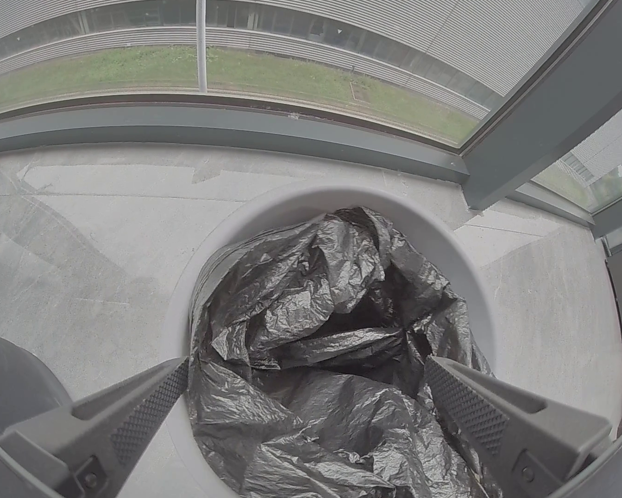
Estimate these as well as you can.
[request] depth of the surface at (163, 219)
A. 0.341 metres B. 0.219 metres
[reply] A
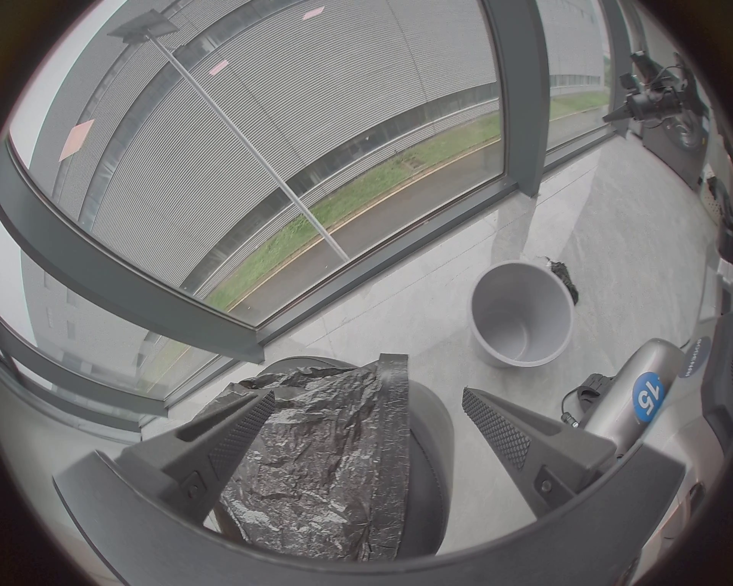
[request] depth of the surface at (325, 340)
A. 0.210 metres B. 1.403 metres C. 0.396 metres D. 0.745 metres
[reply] D
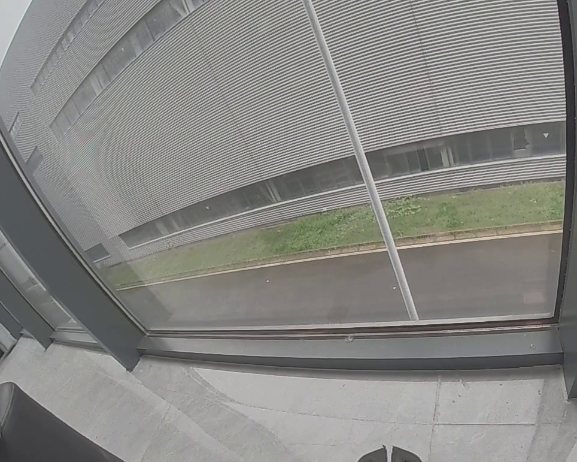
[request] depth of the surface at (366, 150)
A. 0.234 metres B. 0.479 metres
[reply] B
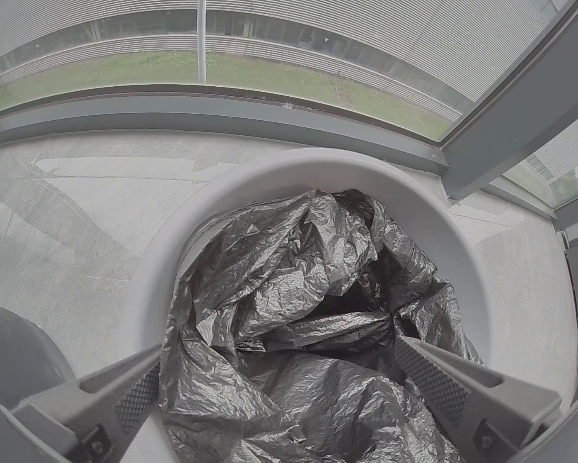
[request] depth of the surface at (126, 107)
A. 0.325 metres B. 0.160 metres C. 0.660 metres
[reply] A
